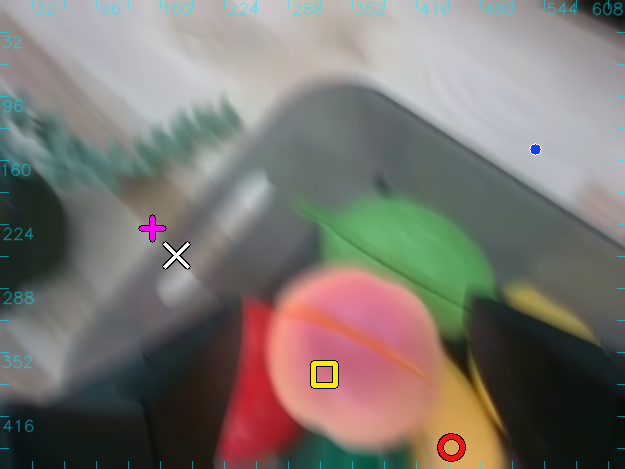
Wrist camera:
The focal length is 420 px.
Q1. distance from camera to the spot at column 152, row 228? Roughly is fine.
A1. ~23 centimetres

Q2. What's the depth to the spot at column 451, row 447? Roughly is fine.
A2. ~14 centimetres

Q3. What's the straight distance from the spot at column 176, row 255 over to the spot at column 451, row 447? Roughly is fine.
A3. ~16 centimetres

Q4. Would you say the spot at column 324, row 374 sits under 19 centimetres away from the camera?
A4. yes

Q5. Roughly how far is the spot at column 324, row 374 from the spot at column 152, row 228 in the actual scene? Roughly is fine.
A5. ~15 centimetres

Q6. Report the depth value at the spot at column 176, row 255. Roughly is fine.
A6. ~22 centimetres

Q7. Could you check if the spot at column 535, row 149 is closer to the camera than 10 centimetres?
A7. no

